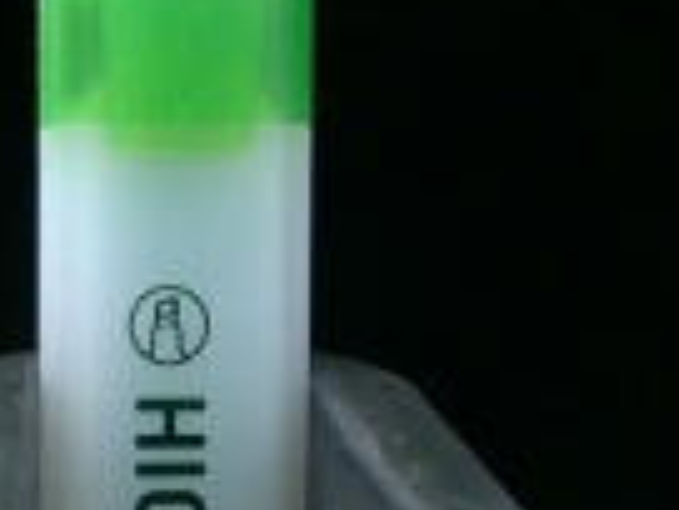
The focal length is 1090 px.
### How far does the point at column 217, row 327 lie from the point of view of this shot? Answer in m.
0.089 metres

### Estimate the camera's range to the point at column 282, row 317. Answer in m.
0.091 metres

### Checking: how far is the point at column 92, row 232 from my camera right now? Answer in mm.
87 millimetres

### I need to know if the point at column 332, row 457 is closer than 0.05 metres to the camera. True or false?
false

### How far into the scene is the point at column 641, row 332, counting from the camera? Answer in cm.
84.1 centimetres

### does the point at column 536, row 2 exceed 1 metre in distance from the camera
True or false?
false

